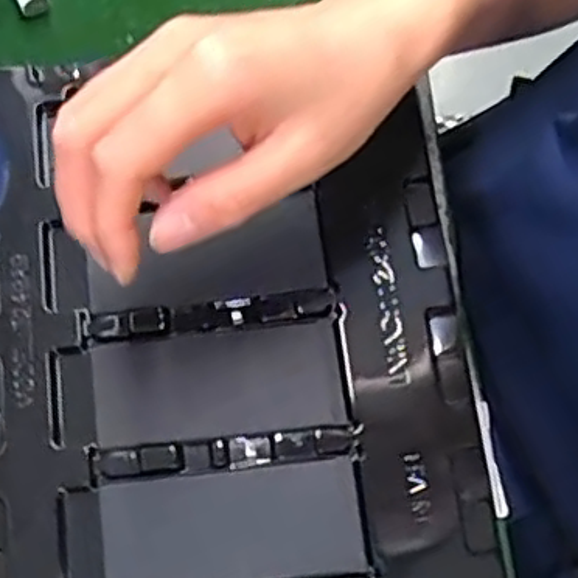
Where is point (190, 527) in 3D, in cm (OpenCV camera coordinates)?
(-4.3, 10.2, 36.7)

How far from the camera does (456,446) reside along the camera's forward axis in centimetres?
38.0

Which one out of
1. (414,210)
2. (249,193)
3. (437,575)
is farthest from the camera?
(414,210)

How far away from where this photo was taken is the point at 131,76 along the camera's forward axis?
289 mm

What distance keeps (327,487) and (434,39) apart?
0.185 meters

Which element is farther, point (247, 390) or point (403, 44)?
point (247, 390)

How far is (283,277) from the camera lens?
40.1cm

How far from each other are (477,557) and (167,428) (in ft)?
0.460

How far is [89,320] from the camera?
0.390m

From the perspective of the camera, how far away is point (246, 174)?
292mm

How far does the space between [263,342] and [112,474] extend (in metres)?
0.089

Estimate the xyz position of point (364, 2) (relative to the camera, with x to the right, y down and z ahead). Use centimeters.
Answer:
(2.6, -10.3, 32.4)

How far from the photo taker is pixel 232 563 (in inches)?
14.33

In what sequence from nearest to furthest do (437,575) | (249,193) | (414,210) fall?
(249,193) → (437,575) → (414,210)

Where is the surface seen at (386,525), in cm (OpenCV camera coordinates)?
(4.0, 10.0, 37.0)

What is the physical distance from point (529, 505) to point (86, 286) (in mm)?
224

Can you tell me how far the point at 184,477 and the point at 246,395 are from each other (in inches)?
1.78

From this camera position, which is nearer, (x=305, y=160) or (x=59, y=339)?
(x=305, y=160)

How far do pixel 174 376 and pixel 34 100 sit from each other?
0.502ft

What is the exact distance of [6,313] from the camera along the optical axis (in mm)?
387

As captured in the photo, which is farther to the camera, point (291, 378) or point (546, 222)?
point (291, 378)

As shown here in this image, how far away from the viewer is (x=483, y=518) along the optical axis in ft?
1.226

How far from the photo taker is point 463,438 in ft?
1.251
